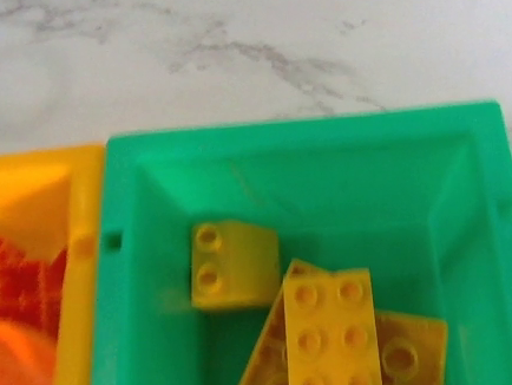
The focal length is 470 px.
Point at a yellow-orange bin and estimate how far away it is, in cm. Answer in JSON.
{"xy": [37, 198], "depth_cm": 15.7}
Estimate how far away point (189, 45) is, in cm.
25.0
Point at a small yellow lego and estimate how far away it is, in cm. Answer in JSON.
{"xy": [236, 254], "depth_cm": 17.9}
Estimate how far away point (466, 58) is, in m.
0.23
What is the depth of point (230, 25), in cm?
25.1
